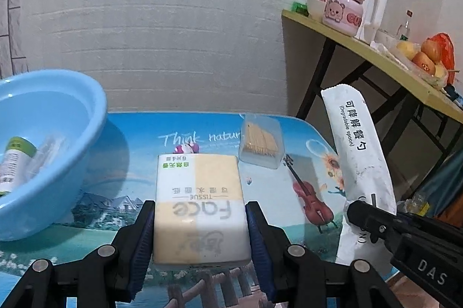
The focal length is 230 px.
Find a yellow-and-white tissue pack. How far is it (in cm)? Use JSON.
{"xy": [200, 224], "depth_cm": 10.5}
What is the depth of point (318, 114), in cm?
102.2
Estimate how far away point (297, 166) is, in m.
0.331
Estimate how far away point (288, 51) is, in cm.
77.8
